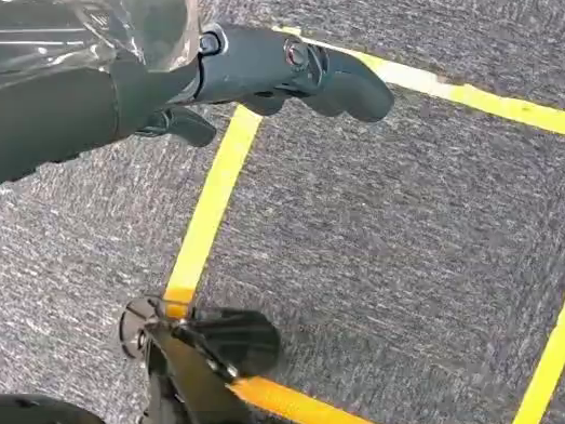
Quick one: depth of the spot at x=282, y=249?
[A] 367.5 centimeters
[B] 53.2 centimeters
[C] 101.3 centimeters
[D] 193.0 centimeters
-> [B]
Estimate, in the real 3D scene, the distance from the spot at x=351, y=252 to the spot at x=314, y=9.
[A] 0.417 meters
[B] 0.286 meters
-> [B]
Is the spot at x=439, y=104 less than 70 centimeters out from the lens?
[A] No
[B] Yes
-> [B]
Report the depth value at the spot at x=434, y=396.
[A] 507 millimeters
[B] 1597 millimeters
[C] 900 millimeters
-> [A]
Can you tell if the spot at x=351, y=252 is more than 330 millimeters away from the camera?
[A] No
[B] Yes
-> [B]
